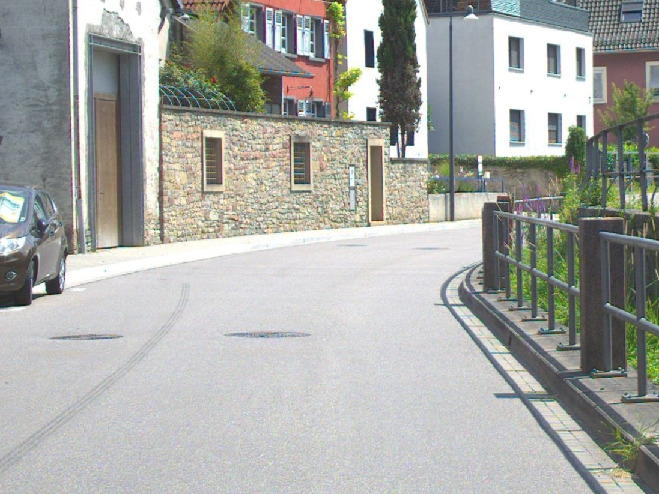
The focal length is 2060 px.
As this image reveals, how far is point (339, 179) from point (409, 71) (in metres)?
7.57

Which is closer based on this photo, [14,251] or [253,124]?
[14,251]

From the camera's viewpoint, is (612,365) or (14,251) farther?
(14,251)

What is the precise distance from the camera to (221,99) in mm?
49694

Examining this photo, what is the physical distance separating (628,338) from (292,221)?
1440 inches

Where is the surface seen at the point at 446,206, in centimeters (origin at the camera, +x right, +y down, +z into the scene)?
(348, -120, 6156)

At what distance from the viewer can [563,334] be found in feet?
60.2

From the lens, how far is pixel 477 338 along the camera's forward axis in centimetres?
2007

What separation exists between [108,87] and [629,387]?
27.1m

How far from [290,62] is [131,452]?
41764 millimetres

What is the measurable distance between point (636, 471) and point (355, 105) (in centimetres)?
5239

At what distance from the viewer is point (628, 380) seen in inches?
563

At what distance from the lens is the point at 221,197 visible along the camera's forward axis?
46649mm

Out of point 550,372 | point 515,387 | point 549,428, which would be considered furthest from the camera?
point 550,372

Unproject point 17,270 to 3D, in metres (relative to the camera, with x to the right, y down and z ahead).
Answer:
(-3.68, 0.27, 24.43)

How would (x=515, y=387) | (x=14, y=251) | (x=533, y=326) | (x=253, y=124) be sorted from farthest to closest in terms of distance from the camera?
(x=253, y=124) > (x=14, y=251) > (x=533, y=326) > (x=515, y=387)

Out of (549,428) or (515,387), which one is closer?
(549,428)

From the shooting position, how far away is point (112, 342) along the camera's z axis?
62.9 ft

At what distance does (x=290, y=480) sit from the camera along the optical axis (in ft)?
34.7

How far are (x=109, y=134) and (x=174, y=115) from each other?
4250 mm

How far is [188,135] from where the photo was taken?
4467 cm

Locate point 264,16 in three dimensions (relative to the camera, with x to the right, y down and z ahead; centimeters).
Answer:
(-160, -561, 5035)

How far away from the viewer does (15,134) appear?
3891cm
